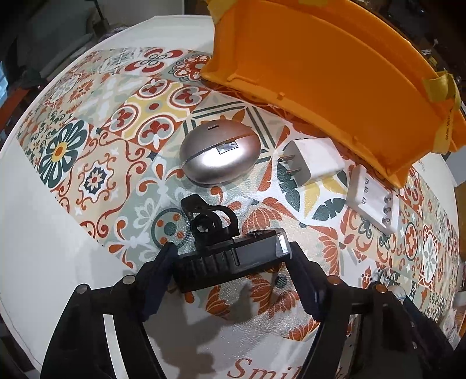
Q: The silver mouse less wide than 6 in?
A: Yes.
